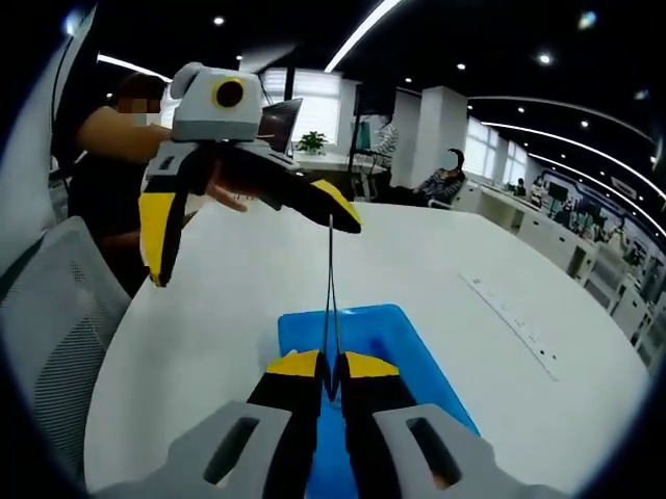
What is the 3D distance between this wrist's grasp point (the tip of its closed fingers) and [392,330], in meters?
0.102

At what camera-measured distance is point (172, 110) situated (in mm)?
2821

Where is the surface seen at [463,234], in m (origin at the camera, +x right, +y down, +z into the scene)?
(0.408, -0.062, 0.608)

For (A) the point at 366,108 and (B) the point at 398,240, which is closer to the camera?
(B) the point at 398,240

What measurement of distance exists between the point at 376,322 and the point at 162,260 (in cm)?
19.7

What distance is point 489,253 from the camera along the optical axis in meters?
0.509

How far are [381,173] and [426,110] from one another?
2717 mm

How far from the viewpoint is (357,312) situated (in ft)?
0.676

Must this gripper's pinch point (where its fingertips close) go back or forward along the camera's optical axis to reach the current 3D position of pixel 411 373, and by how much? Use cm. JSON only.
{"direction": "forward", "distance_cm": 4.6}

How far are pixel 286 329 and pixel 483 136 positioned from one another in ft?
20.312

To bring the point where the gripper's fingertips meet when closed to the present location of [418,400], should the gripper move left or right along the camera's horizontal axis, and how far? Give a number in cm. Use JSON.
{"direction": "right", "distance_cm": 7.1}

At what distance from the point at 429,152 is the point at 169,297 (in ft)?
14.746

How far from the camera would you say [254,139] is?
16.8cm

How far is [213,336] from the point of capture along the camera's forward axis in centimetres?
20.7

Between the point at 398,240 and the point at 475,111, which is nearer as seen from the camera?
the point at 398,240

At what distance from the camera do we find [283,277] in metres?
0.325

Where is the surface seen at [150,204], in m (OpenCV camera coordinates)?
(-0.088, -0.024, 0.076)

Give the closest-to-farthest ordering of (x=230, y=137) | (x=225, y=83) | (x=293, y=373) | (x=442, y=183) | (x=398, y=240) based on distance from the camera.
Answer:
(x=293, y=373) → (x=225, y=83) → (x=230, y=137) → (x=398, y=240) → (x=442, y=183)

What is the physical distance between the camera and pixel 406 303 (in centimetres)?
30.0

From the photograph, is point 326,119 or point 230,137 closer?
point 230,137

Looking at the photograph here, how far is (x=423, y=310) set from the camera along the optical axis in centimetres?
28.8

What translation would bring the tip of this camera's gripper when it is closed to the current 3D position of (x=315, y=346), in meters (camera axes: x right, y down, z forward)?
(-0.022, 0.030, 0.079)

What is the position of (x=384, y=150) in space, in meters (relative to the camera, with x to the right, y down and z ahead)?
(0.454, -0.937, 1.796)

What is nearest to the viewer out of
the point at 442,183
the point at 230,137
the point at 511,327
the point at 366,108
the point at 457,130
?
the point at 230,137

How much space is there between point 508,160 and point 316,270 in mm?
6917

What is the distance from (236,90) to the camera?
0.401 feet

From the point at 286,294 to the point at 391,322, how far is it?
0.148 meters
